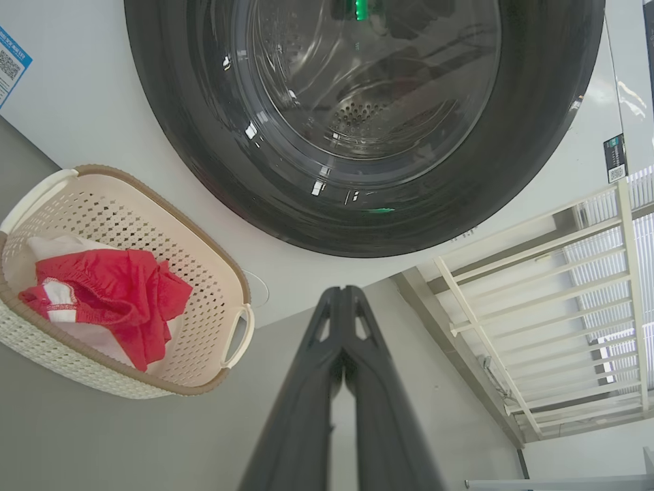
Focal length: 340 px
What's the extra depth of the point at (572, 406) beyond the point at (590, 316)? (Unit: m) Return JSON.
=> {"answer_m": 0.434}
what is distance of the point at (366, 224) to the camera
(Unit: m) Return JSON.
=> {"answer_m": 0.457}
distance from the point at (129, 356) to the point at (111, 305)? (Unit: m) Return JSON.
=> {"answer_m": 0.071}
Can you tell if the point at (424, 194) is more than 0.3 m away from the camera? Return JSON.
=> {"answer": true}
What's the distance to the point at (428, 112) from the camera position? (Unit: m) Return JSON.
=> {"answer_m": 0.401}
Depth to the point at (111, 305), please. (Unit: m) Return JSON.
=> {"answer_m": 0.384}
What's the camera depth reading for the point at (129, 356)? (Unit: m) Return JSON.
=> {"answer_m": 0.411}
